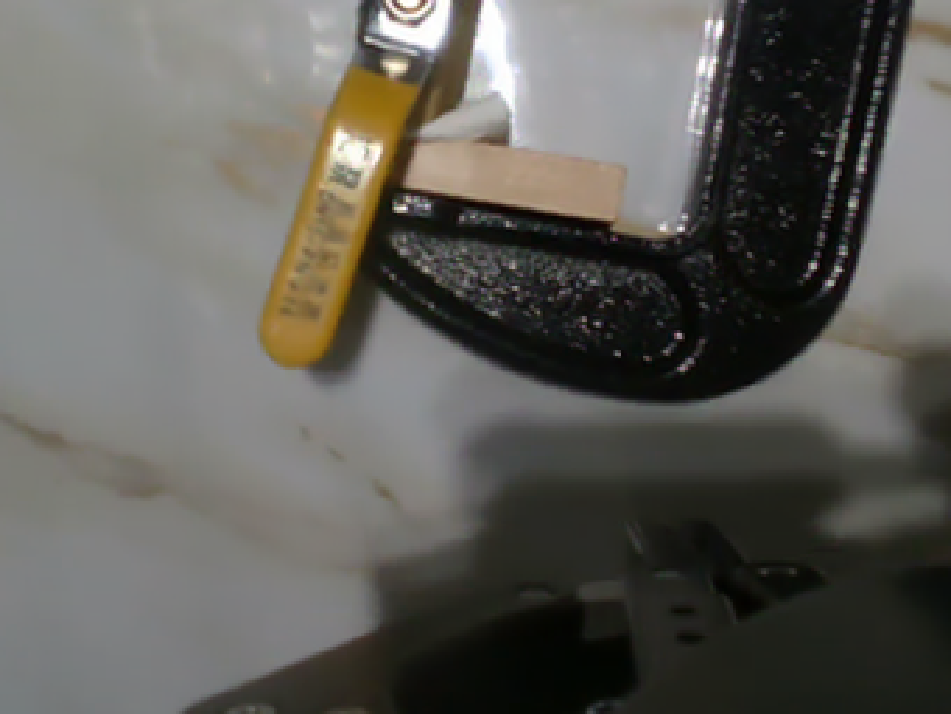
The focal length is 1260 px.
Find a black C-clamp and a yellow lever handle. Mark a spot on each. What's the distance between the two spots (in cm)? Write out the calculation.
Black C-clamp: pixel (820, 88), depth ≈ 32.5 cm
Yellow lever handle: pixel (339, 219), depth ≈ 27.6 cm
Gap across the image ≈ 12.4 cm
Depth gap = 32.5 - 27.6 = 4.9 cm
Straight-line distance = sqrt(gap across the image^2 + depth gap^2) = sqrt(12.4^2 + 4.9^2) = 13.3 cm
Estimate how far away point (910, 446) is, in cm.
33.9
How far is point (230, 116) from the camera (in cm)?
34.1
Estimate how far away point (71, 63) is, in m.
0.342
